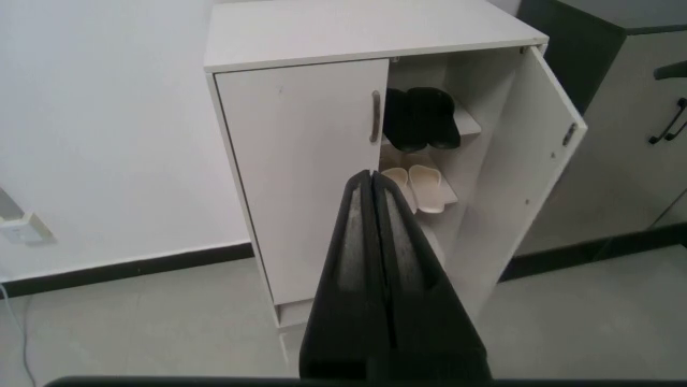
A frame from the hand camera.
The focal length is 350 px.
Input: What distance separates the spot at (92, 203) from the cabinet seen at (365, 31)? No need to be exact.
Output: 92 centimeters
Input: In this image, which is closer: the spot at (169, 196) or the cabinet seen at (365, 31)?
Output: The cabinet seen at (365, 31)
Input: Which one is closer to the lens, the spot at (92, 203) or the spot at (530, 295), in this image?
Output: The spot at (92, 203)
